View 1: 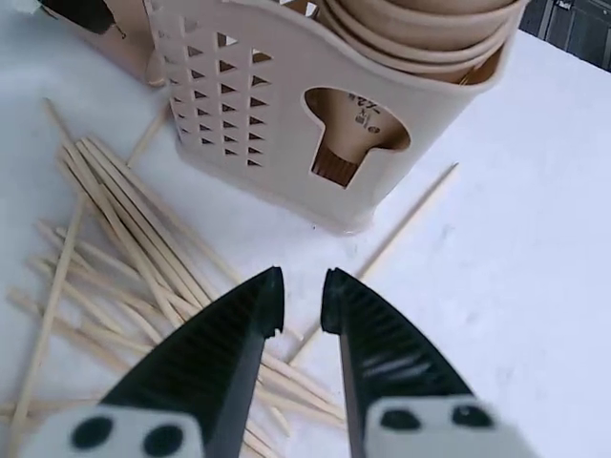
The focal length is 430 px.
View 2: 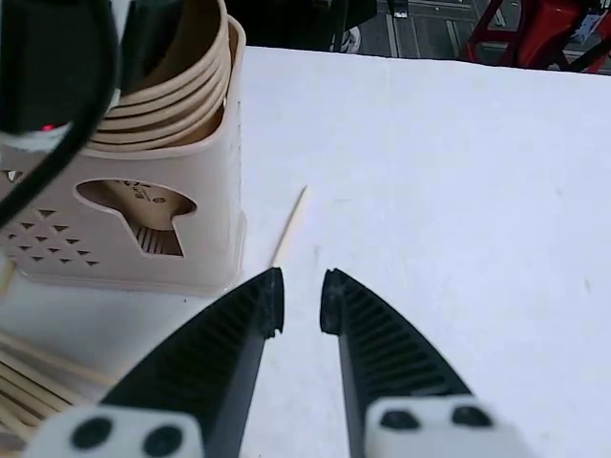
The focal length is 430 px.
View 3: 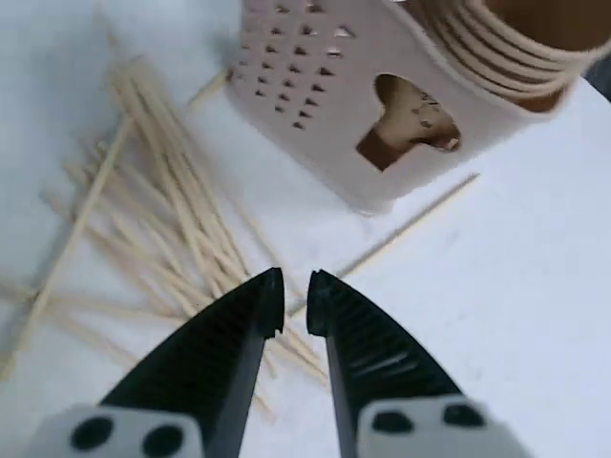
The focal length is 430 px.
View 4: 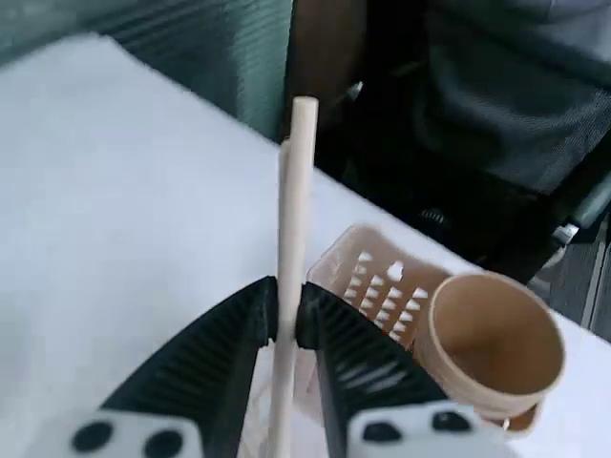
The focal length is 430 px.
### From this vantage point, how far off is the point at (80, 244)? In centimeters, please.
47.6 centimetres

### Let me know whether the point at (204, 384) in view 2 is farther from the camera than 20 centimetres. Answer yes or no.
no

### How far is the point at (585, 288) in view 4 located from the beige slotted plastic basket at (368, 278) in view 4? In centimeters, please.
148.3 centimetres

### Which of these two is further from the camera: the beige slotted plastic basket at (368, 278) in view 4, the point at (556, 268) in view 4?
the point at (556, 268) in view 4

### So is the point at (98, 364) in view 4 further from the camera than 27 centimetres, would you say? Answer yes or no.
yes

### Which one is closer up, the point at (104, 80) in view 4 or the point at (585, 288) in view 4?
the point at (104, 80) in view 4

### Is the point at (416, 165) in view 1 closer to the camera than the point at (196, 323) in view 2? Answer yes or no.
no

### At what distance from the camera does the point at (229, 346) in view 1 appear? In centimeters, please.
10.0 centimetres

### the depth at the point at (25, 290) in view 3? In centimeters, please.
24.8 centimetres

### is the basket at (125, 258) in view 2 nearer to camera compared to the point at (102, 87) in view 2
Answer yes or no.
no

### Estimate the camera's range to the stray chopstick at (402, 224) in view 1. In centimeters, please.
30.4 centimetres

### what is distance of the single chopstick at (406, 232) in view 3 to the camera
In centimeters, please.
31.7 centimetres

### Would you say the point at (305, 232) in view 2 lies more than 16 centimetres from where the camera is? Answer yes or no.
yes

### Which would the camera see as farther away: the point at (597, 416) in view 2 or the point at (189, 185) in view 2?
the point at (597, 416) in view 2

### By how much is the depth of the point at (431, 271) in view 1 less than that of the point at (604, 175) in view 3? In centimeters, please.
8.3 centimetres

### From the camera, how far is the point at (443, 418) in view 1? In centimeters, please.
7.6 centimetres

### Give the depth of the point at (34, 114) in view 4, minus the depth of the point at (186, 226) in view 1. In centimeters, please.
33.9 centimetres

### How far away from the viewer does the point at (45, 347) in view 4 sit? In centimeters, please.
39.4 centimetres

